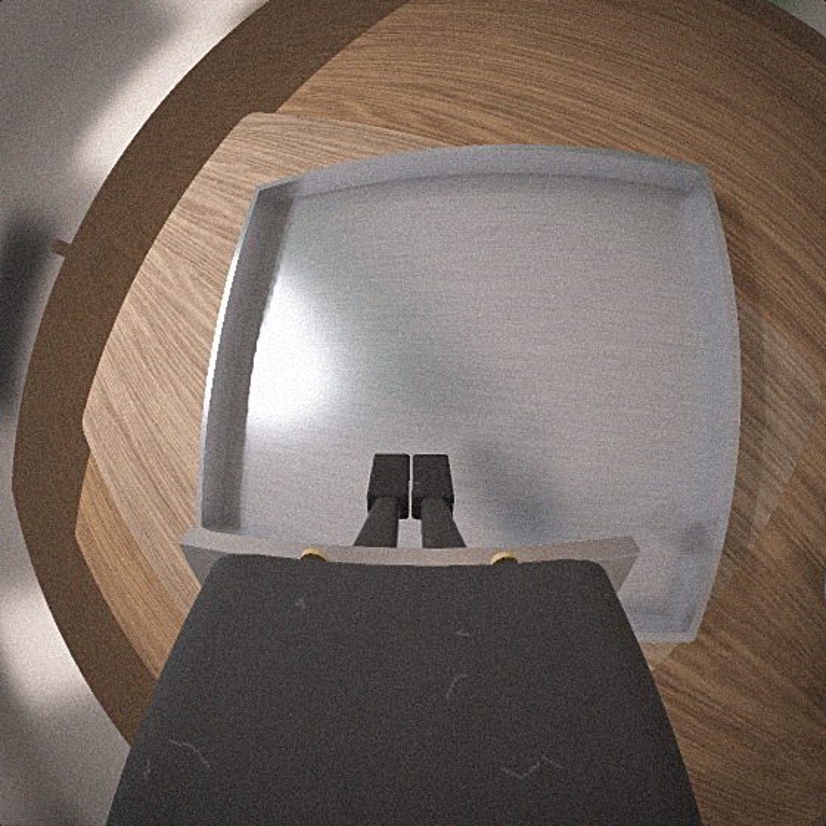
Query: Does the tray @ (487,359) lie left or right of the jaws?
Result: My answer: right.
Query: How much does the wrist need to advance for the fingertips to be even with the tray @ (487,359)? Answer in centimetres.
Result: The tray @ (487,359): 8.6 centimetres.
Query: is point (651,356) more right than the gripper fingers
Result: yes
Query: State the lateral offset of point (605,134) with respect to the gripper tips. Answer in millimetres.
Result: Around 130 millimetres to the right.
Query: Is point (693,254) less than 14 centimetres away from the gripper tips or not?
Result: no
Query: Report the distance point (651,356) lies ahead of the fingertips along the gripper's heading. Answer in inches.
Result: Around 2.5 inches to go.
